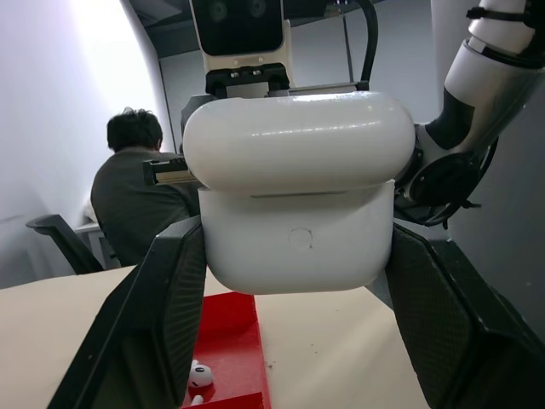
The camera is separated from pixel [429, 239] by 77mm.
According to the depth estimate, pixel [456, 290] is 63mm from the camera.
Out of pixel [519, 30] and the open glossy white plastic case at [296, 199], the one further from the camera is pixel [519, 30].
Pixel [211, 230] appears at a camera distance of 90mm.
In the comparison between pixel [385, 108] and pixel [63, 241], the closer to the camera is pixel [385, 108].
